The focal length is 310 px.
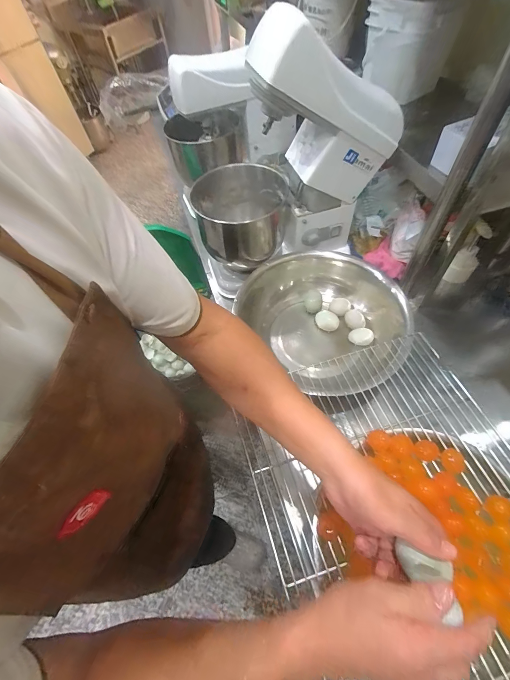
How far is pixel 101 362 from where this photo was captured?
24.8cm

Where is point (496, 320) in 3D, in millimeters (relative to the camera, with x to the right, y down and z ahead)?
(604, -50, 775)

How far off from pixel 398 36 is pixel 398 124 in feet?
0.729

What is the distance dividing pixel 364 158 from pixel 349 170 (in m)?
0.035

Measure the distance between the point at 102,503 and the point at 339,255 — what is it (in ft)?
2.288

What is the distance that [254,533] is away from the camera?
1.187m

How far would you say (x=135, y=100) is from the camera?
1.376 metres

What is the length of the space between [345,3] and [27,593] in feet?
4.259

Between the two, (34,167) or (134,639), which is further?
(134,639)

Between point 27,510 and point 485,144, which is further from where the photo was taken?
point 485,144

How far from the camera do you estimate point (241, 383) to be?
0.373m

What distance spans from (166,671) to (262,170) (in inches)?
33.19

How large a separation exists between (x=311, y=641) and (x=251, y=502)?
1.053 meters

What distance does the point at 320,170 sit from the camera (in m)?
0.658

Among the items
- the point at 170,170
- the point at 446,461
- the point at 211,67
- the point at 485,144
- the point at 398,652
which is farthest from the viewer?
the point at 170,170

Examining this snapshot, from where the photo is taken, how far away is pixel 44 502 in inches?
8.53

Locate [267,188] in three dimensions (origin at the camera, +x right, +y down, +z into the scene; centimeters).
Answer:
(3.2, -37.5, 77.0)

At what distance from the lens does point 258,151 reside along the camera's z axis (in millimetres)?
934

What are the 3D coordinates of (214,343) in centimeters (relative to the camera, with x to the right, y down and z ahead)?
(-5.0, 0.5, 38.1)

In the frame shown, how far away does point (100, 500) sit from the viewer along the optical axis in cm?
26.5

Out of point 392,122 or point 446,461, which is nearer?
point 446,461

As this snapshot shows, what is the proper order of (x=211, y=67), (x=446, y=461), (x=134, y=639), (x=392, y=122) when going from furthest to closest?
1. (x=211, y=67)
2. (x=392, y=122)
3. (x=446, y=461)
4. (x=134, y=639)

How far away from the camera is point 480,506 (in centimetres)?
43.3
